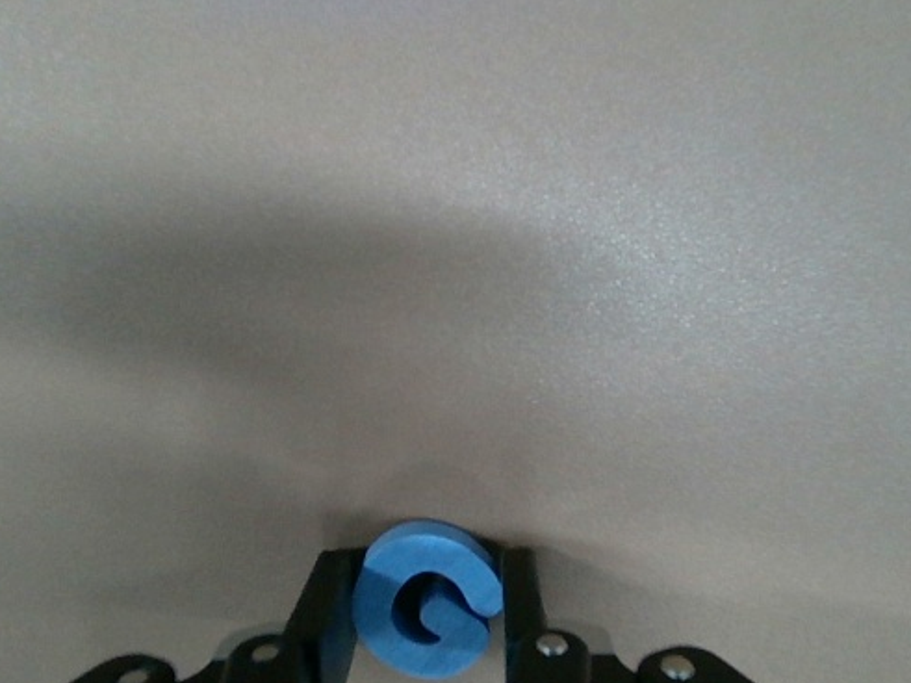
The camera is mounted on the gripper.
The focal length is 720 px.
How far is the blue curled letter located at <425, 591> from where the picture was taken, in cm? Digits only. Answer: 15.5
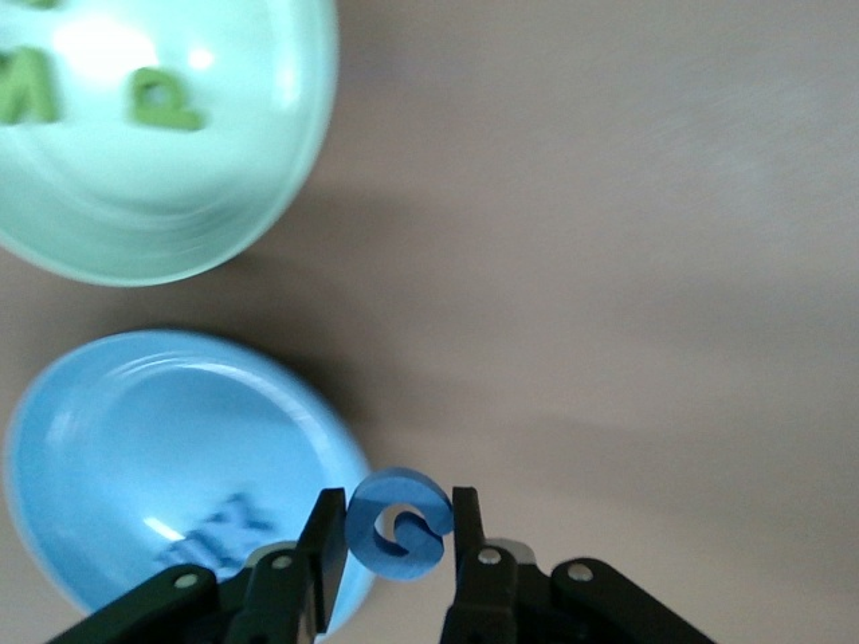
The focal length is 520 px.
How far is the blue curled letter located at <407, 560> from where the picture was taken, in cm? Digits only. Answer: 14.9
